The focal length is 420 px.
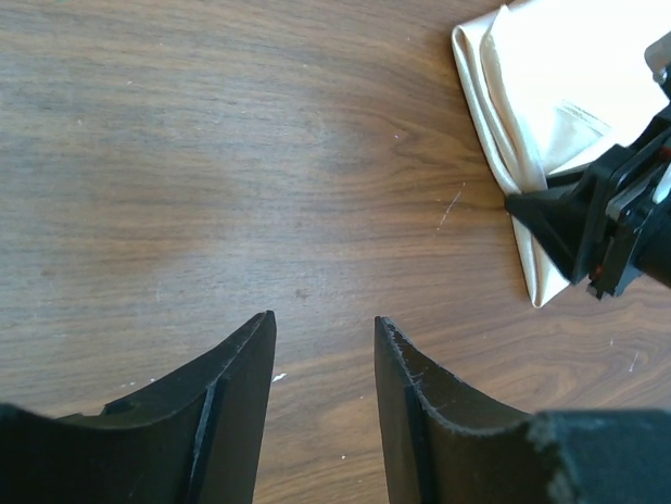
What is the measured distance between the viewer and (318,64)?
0.235 m

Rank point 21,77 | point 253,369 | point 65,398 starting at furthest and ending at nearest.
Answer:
point 65,398 → point 21,77 → point 253,369

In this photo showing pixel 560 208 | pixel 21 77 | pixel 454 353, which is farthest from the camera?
pixel 454 353

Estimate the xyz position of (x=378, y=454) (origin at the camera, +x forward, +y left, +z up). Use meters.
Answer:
(0.318, -0.033, -0.154)

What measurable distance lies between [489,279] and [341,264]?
13.3 centimetres

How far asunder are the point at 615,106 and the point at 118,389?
0.424 metres

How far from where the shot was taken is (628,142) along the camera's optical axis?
0.366 meters

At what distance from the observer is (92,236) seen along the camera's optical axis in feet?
0.673

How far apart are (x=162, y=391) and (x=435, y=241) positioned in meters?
0.244

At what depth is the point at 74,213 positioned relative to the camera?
200 millimetres

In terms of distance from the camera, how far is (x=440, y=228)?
0.976 feet

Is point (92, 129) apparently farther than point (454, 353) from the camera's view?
No

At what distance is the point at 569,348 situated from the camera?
39.9 centimetres

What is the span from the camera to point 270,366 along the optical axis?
14.1 centimetres

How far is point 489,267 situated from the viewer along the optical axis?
32.8cm

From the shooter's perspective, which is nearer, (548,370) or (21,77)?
(21,77)

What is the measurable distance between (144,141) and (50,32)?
5.5 centimetres

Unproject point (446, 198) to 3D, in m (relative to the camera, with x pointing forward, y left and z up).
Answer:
(0.295, -0.078, 0.038)

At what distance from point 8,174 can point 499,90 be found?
0.269m

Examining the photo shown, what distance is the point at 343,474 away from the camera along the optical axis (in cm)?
30.7

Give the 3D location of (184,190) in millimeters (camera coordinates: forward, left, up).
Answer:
(219, 78, 31)

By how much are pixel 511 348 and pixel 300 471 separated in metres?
0.203

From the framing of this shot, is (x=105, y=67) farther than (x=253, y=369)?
Yes
